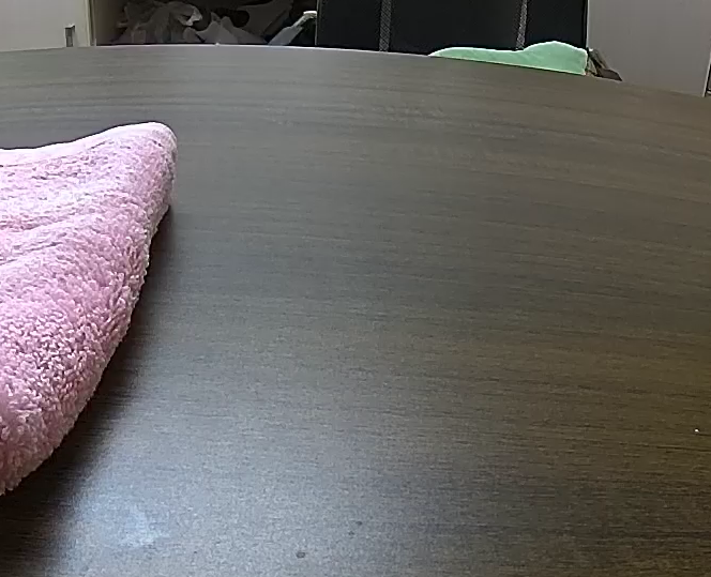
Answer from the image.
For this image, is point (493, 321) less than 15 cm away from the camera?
Nope.
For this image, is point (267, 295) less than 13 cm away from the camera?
Nope.
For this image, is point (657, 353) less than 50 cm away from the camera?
Yep.
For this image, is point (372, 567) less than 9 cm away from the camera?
Nope.
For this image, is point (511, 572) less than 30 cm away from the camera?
Yep.
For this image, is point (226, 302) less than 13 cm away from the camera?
Nope.
